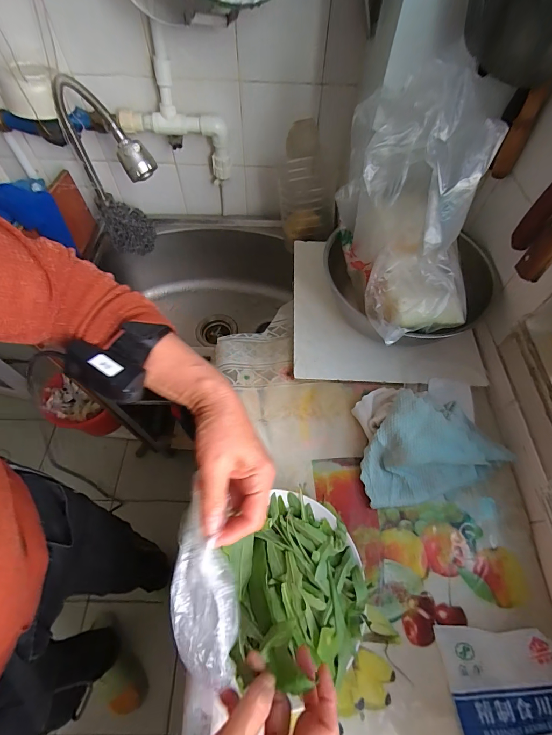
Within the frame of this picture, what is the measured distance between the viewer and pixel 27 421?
1.287 meters

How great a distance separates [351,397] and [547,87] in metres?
0.444

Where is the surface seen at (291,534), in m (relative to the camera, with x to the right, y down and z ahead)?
(0.019, 0.196, 0.391)

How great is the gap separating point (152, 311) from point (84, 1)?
0.539m

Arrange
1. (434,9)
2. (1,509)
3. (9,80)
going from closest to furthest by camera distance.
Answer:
(1,509) → (434,9) → (9,80)

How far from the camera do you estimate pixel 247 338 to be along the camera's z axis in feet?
1.871

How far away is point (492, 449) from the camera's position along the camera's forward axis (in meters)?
0.439

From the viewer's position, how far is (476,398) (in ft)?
1.654

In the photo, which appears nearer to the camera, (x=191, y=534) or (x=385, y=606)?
(x=191, y=534)

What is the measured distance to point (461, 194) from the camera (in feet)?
1.076

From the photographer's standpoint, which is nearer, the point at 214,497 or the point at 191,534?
the point at 214,497

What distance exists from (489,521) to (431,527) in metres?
0.078

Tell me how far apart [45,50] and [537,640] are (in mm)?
1052

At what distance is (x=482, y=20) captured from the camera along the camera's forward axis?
1.180 ft

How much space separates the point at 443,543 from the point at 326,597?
0.170 metres

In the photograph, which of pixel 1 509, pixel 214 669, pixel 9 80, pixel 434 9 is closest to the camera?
pixel 1 509

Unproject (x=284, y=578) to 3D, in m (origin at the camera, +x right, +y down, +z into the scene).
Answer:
(0.009, 0.229, 0.363)

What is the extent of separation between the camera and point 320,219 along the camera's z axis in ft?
2.253

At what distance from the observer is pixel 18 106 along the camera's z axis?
0.560 meters

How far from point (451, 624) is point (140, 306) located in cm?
47.8

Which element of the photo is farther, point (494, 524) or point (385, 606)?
point (494, 524)

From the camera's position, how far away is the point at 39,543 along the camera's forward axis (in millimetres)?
364

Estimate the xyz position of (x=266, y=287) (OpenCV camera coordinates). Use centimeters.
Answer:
(-2.7, -21.9, 91.8)
